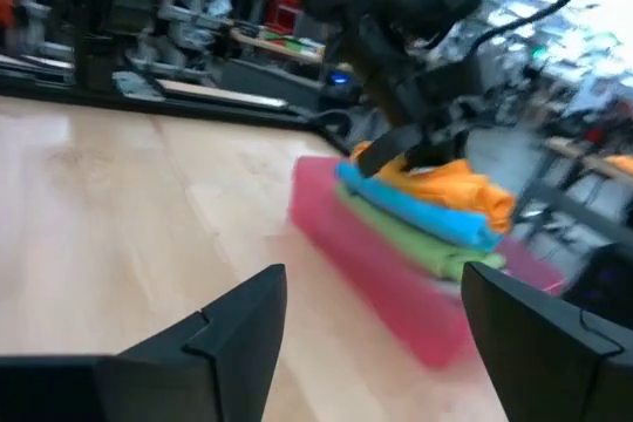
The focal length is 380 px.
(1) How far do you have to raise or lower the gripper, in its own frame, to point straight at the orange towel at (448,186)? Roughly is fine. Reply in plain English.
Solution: You'd move 32 millimetres down.
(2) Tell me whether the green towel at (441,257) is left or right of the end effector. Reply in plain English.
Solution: Hmm, right.
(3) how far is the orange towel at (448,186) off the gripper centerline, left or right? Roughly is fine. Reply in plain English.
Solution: Probably 79 millimetres to the right.
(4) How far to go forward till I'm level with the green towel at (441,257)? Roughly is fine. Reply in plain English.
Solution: About 178 millimetres, forward only.
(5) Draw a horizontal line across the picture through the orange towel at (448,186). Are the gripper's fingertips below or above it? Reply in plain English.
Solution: In the picture, the gripper's fingertips are below the orange towel at (448,186).
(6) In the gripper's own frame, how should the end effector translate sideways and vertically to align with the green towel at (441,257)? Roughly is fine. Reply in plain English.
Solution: It's 73 millimetres to the right and 85 millimetres down.
